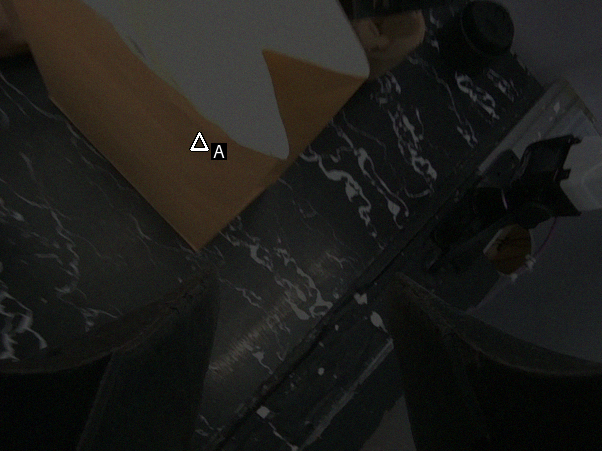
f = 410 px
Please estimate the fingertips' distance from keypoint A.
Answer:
About 0.095 m.
